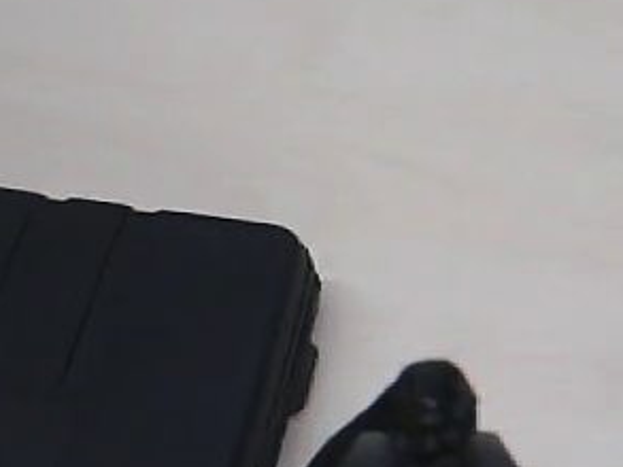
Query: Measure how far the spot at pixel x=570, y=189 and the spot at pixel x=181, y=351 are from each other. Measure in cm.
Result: 19.2 centimeters
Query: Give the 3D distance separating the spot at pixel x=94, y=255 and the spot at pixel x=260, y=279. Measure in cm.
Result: 6.6 centimeters
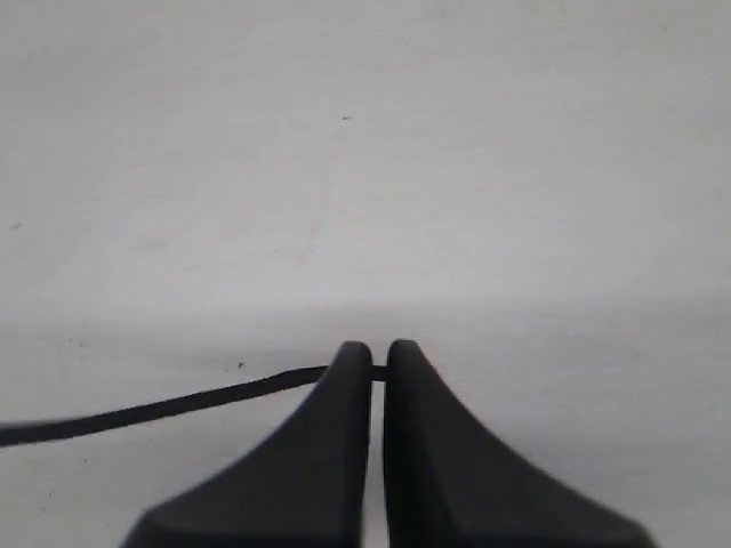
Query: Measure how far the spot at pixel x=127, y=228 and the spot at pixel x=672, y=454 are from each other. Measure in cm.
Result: 26.4 centimeters
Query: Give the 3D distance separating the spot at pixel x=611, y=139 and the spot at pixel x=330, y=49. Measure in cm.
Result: 13.9 centimeters
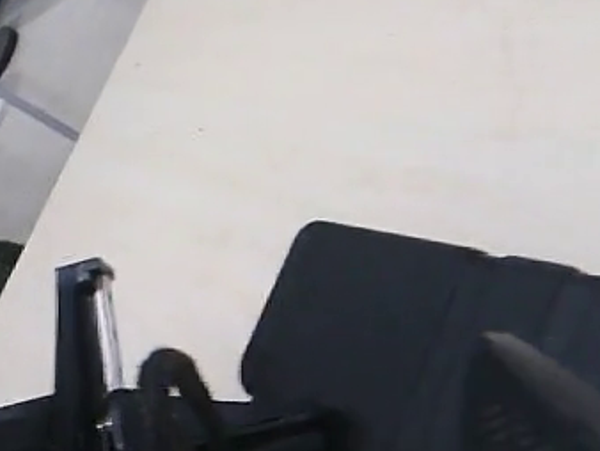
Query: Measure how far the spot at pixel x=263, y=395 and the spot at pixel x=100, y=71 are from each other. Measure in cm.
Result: 264.4 centimeters
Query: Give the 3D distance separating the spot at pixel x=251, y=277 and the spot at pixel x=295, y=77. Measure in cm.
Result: 14.0 centimeters
